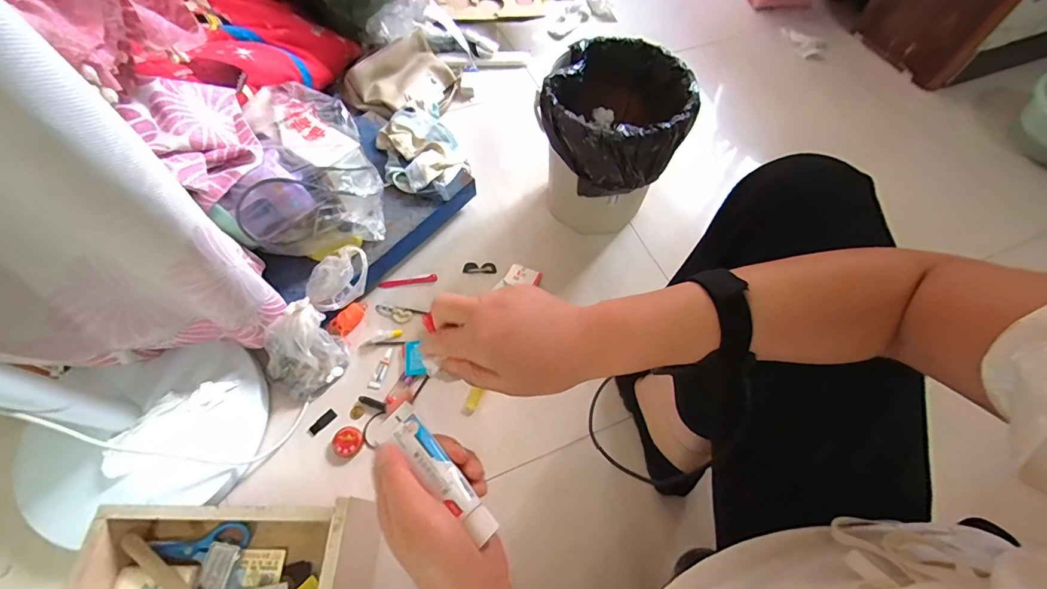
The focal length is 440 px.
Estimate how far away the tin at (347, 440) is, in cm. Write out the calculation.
Opposite edges: (330, 442), (364, 442)
Actual size ≈ 5.1 cm
Size in the image = 364 − 330 = 34 px
Distance from the camera = focal length × actual size ÷ size in the image = 440 × 5.1 ÷ 34 = 66.0 cm
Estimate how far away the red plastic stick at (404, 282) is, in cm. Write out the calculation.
Opposite edges: (377, 286), (437, 277)
Actual size ≈ 11.2 cm
Size in the image = √((437 − 377)² + (286 − 277)²) = 61 px
Distance from the camera = focal length × actual size ÷ size in the image = 440 × 11.2 ÷ 61 = 80.8 cm
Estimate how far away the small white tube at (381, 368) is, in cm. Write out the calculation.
Opposite edges: (392, 348), (372, 389)
Actual size ≈ 7.6 cm
Size in the image = √((392 − 372)² + (389 − 348)²) = 46 px
Distance from the camera = focal length × actual size ÷ size in the image = 440 × 7.6 ÷ 46 = 72.7 cm
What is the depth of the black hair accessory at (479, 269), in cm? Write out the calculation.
Opposite edges: (462, 267), (496, 268)
Actual size ≈ 6.5 cm
Size in the image = √((496 − 462)² + (268 − 267)²) = 34 px
Distance from the camera = focal length × actual size ÷ size in the image = 440 × 6.5 ÷ 34 = 84.1 cm
